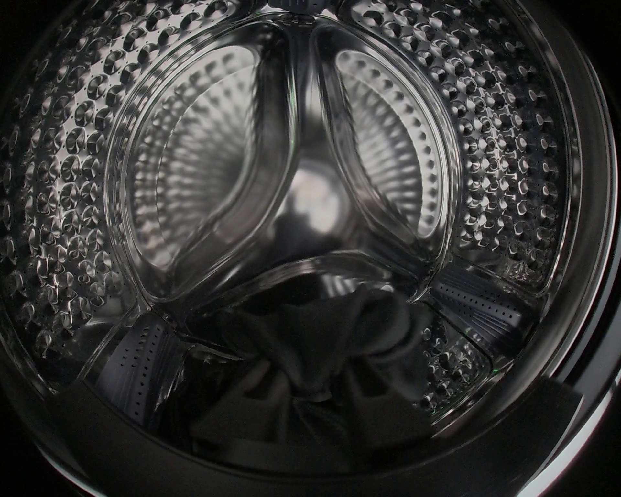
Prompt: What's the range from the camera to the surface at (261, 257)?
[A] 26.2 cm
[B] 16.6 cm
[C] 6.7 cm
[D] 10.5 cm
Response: B

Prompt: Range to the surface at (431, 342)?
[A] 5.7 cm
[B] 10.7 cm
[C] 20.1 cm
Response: C

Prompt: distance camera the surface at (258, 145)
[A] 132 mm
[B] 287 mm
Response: A

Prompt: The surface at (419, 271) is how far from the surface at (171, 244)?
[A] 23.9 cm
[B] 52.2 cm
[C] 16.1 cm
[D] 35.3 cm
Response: D

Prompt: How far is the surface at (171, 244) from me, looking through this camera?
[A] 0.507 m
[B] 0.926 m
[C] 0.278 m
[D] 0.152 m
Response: D

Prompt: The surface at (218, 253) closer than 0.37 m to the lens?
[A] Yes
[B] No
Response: A

